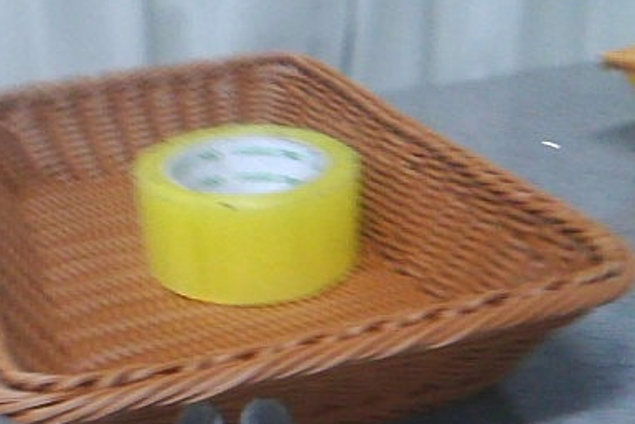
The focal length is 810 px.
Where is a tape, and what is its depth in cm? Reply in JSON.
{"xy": [248, 207], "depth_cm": 34.8}
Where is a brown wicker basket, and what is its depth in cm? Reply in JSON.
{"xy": [79, 347], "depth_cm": 35.0}
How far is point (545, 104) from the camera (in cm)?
64.9
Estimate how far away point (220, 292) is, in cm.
37.1
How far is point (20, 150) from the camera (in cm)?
49.5
